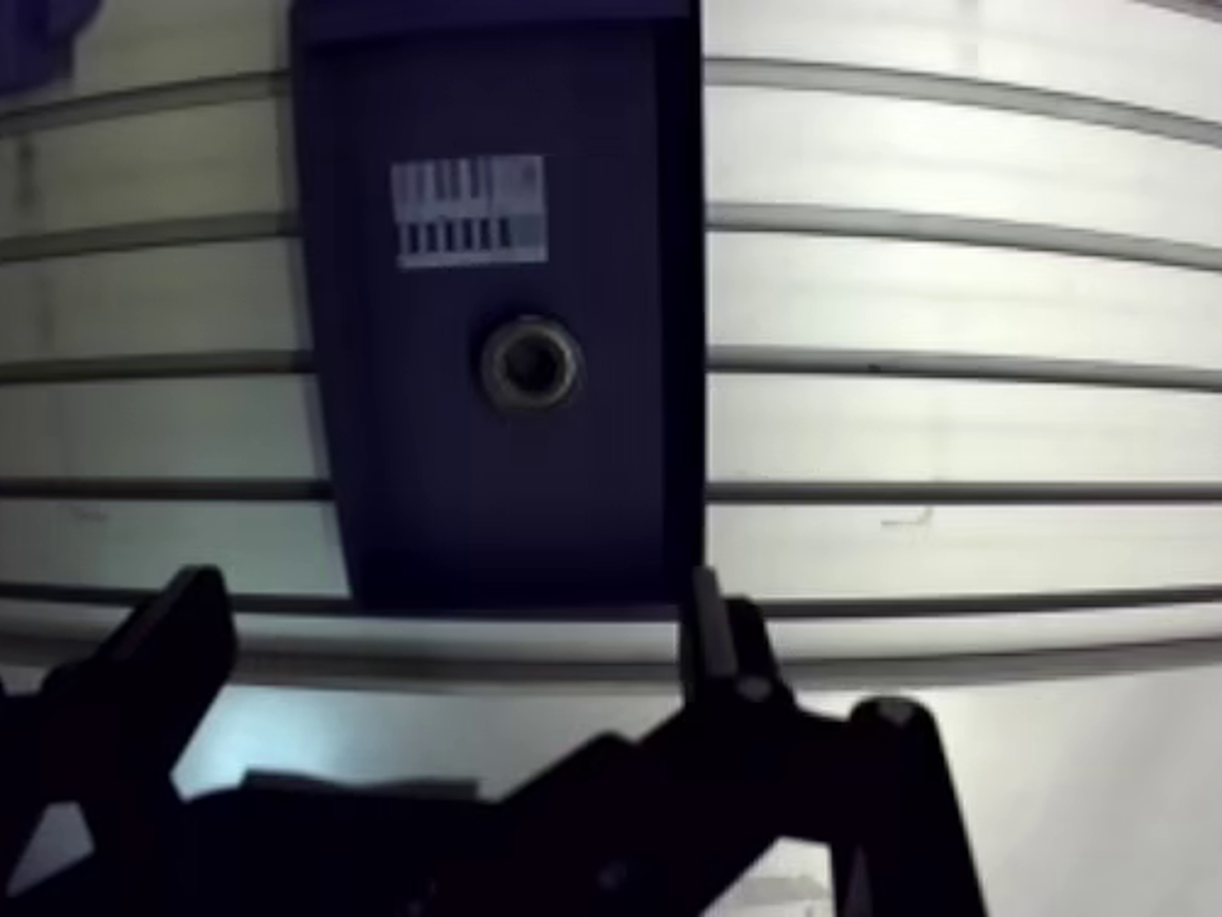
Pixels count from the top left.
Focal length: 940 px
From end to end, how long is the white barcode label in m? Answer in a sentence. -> It's about 0.051 meters long.
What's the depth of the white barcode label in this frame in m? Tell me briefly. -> Looks like 0.295 meters.
